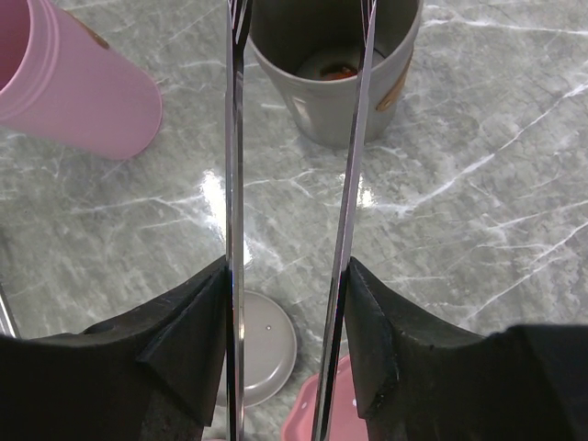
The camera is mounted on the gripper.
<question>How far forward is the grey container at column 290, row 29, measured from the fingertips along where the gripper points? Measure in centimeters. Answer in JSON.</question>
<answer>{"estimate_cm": 21.7}</answer>
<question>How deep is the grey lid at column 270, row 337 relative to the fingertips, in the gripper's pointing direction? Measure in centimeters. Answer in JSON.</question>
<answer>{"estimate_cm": 5.7}</answer>
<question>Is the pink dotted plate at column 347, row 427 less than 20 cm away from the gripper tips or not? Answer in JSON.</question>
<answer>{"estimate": false}</answer>
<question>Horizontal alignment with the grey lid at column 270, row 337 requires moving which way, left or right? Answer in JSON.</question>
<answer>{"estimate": "left"}</answer>
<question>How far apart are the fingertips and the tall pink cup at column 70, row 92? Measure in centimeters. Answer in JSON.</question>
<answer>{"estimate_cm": 24.3}</answer>
